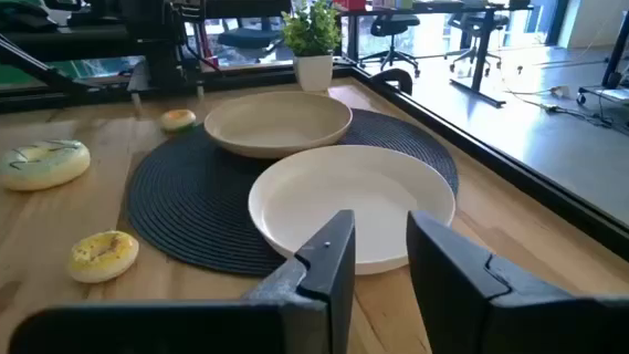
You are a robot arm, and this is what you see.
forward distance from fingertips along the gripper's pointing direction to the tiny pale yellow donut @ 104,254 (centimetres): 13.9
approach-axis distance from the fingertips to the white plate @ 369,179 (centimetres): 27.9
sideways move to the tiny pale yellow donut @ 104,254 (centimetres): left 20.6
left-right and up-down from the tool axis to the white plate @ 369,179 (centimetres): right 0.8 / down 10.6
